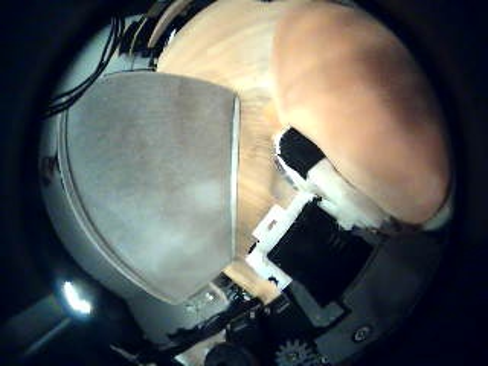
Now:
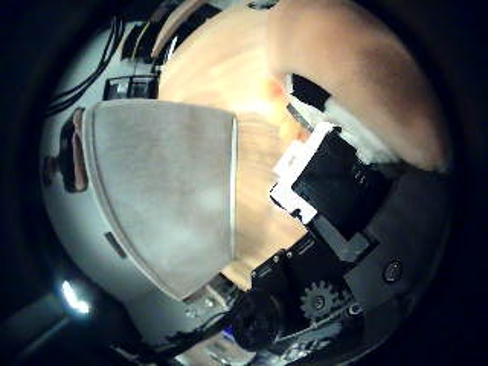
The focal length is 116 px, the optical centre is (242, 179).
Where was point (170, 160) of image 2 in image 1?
[154, 147]
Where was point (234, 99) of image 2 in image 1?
[235, 78]
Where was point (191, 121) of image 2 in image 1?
[183, 97]
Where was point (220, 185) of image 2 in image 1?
[219, 178]
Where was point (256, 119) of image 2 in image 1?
[264, 99]
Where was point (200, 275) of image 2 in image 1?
[198, 277]
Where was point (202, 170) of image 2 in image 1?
[196, 159]
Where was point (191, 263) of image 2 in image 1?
[187, 266]
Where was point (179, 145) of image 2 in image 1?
[166, 127]
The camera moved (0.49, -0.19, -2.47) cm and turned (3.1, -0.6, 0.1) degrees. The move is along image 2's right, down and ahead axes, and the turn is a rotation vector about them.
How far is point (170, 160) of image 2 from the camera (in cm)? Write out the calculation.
Same point in image 1: (154, 147)
Lens distortion: too large to triangulate
Depth ≈ 9.2 cm
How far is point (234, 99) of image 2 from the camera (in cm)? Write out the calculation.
Same point in image 1: (235, 78)
Lens distortion: too large to triangulate
Depth ≈ 13.4 cm
